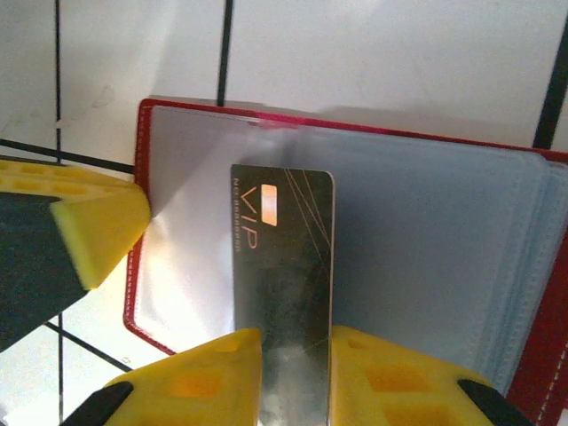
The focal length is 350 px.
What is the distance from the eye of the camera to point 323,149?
10.8 centimetres

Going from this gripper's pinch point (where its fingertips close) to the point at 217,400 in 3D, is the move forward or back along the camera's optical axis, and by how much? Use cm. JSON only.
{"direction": "back", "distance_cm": 3.4}

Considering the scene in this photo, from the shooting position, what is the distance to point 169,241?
5.59 inches

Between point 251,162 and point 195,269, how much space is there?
0.048 metres

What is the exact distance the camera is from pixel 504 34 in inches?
3.39

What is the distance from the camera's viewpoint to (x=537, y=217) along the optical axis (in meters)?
0.082

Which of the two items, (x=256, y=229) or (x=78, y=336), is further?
(x=78, y=336)

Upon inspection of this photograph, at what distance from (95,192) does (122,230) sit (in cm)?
1.7

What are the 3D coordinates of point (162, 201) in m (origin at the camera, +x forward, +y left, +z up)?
(0.142, 0.049, 0.006)

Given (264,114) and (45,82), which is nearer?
(264,114)

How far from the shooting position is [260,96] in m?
0.120

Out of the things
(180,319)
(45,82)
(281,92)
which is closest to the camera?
(281,92)

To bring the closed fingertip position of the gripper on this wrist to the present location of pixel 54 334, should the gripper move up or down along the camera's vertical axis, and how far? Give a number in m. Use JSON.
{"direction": "down", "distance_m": 0.033}

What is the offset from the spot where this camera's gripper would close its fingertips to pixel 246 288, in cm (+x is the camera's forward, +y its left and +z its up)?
(0.2, 1.2, 1.5)

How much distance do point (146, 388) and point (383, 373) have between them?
0.150 feet

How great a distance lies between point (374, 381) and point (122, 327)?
5.59 inches

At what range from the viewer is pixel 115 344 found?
0.574 feet

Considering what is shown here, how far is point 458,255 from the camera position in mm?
89

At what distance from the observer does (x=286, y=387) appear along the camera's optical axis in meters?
0.091

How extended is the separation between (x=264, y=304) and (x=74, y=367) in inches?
6.54

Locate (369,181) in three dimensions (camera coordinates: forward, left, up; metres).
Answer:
(0.098, -0.024, 0.010)

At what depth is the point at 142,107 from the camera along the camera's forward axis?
0.471 ft

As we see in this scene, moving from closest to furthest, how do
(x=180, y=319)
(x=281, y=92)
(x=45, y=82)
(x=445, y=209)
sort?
(x=445, y=209)
(x=281, y=92)
(x=180, y=319)
(x=45, y=82)

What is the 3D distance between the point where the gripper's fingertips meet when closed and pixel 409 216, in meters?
0.047

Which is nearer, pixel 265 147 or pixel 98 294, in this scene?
pixel 265 147

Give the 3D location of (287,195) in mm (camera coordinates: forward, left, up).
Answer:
(81, -1, 5)

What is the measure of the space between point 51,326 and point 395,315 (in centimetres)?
19.8
